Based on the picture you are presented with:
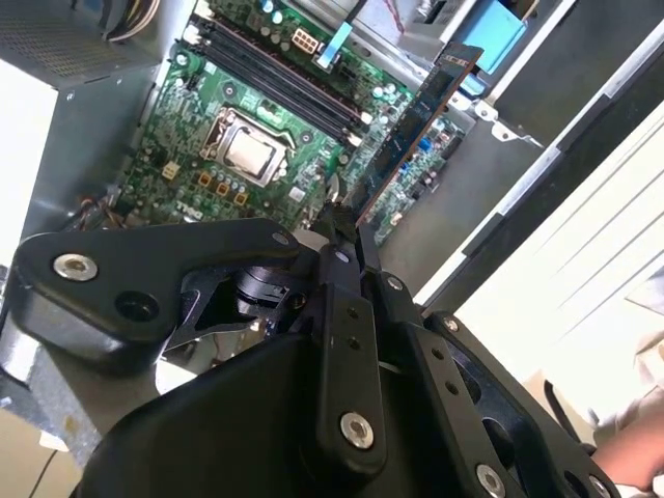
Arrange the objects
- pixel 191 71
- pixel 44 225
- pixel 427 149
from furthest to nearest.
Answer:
1. pixel 427 149
2. pixel 191 71
3. pixel 44 225

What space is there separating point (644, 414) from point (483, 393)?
0.920 meters

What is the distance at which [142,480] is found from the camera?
0.163ft

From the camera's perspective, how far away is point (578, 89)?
0.734ft

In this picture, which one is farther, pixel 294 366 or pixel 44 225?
pixel 44 225

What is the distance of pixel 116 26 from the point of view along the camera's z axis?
311 mm

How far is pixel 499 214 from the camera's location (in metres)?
0.237

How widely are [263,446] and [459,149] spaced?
13.69 inches

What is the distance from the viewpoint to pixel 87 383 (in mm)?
63

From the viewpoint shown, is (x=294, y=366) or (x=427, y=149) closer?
(x=294, y=366)

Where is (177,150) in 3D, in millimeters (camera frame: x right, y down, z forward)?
(-139, -88, 371)

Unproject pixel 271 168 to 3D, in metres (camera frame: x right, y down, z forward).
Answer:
(-0.054, -0.073, 0.375)

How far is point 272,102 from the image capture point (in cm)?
35.1

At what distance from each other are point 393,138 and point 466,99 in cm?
8.1

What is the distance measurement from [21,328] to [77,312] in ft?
0.037

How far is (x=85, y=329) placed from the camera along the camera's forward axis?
6.2 centimetres

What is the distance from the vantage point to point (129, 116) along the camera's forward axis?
33.7 centimetres

